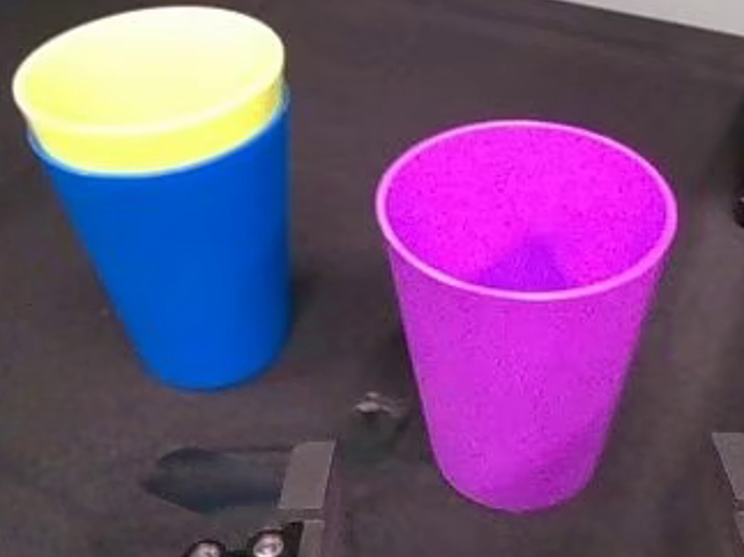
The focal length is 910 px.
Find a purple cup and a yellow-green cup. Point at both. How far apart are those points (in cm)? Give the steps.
Purple cup: pixel (530, 231), depth ≈ 23.6 cm
Yellow-green cup: pixel (137, 93), depth ≈ 24.6 cm
Offset in the image plane ≈ 11.2 cm
Depth offset = 24.6 − 23.6 = 1.0 cm
Total distance = √(offset in the image plane² + depth offset²) = √(11.2² + 1.0²) = 11.2 cm
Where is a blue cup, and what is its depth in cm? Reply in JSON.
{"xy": [187, 242], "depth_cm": 21.8}
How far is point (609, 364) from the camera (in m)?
0.194
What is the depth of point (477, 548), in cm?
21.8
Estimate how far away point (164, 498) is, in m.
0.229
